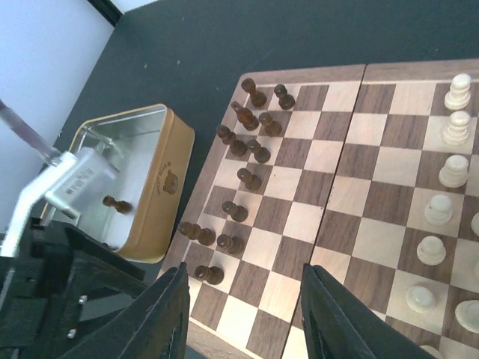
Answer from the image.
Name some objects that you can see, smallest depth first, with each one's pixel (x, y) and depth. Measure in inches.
- white chess piece: [419, 298], 6.4 in
- white chess piece: [431, 250], 6.7 in
- white chess piece: [438, 212], 7.0 in
- white chess piece: [453, 173], 7.3 in
- white chess piece: [456, 132], 7.9 in
- white chess piece: [459, 96], 8.2 in
- wooden chessboard: [360, 182], 9.1 in
- brown chess piece: [213, 275], 9.8 in
- brown chess piece: [233, 245], 9.8 in
- brown chess piece: [238, 213], 10.4 in
- brown chess piece: [251, 182], 10.5 in
- brown chess piece: [206, 236], 10.6 in
- brown chess piece: [262, 155], 10.9 in
- brown chess piece: [272, 128], 11.2 in
- brown chess piece: [286, 101], 11.4 in
- brown chess piece: [245, 116], 11.4 in
- brown chess piece: [237, 147], 11.5 in
- brown chess piece: [258, 99], 12.2 in
- brown chess piece: [122, 206], 15.0 in

